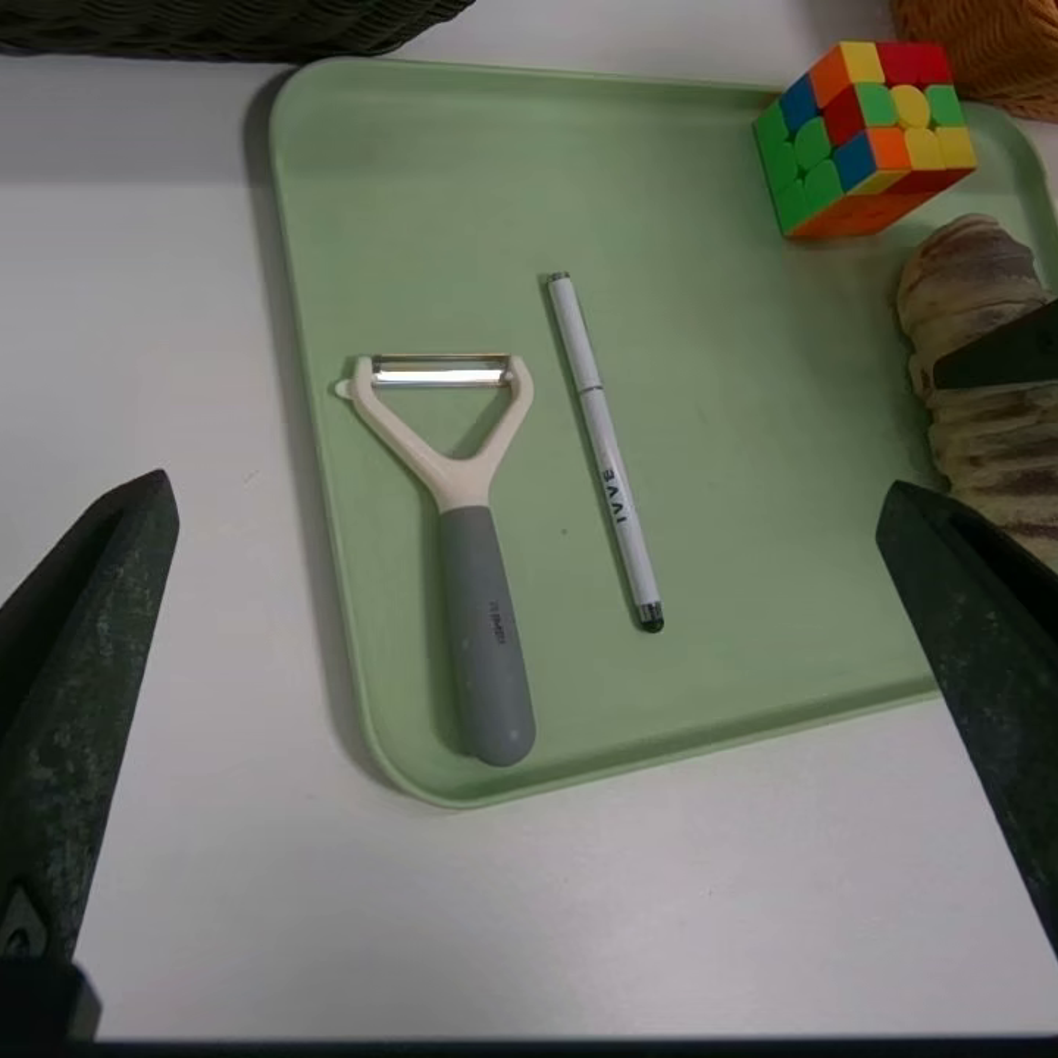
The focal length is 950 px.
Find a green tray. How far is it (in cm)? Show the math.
Location: (475, 178)
Opposite edges: (652, 81), (747, 740)
Span in the image = sqrt((747 - 652)**2 + (740 - 81)**2) = 666 px
Real span ~ 27.2 cm
Depth = focal length * real span / span in the image = 950 * 27.2 / 666 = 38.8 cm
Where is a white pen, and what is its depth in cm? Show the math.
Location: (612, 479)
Opposite edges: (557, 272), (653, 631)
Span in the image = sqrt((653 - 557)**2 + (631 - 272)**2) = 372 px
Real span ~ 14.0 cm
Depth = focal length * real span / span in the image = 950 * 14.0 / 372 = 35.8 cm
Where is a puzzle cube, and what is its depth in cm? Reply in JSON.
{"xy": [867, 144], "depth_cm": 36.2}
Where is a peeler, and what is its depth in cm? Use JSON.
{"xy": [482, 622], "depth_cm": 30.7}
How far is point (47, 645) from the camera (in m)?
0.09
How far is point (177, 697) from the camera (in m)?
0.29
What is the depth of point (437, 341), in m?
0.34
